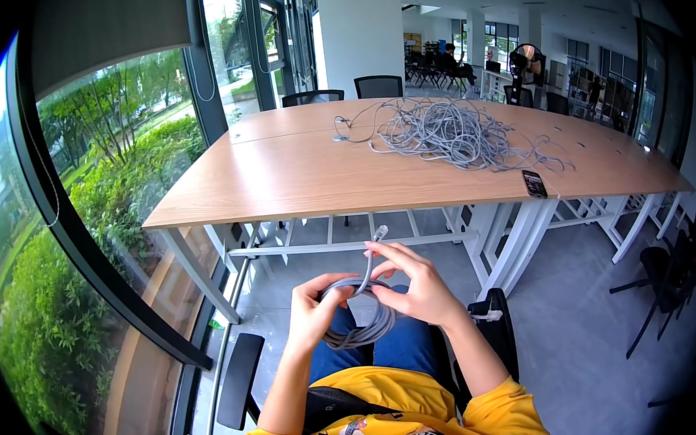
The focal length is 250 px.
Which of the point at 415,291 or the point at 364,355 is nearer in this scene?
the point at 415,291

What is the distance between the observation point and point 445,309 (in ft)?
0.872

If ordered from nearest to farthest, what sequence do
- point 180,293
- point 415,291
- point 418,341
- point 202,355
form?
point 415,291
point 418,341
point 202,355
point 180,293

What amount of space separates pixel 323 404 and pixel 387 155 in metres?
0.753

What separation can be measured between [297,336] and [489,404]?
283 mm

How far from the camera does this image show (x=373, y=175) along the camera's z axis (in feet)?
2.440

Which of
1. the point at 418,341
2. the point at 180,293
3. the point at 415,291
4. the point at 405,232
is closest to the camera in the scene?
the point at 415,291

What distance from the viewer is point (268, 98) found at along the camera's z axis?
7.559 feet

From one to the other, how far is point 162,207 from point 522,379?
5.465ft

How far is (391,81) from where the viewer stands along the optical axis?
2184mm

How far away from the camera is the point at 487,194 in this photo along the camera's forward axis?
637 millimetres

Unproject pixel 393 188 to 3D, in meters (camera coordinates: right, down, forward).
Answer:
(0.125, -0.081, 0.681)

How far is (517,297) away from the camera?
1.111m

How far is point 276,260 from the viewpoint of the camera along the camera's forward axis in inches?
66.38

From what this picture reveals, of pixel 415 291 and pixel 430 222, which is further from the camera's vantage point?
pixel 430 222

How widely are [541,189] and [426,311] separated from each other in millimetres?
655

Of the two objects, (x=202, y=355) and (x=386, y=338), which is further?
(x=202, y=355)

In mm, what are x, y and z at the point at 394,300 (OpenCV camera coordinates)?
(53, 95, 272)

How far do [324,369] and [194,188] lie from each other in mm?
742

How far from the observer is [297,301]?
0.289 metres

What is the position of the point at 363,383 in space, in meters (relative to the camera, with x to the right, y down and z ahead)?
(0.030, 0.330, 0.419)

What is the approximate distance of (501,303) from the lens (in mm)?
500

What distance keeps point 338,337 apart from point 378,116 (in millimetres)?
919
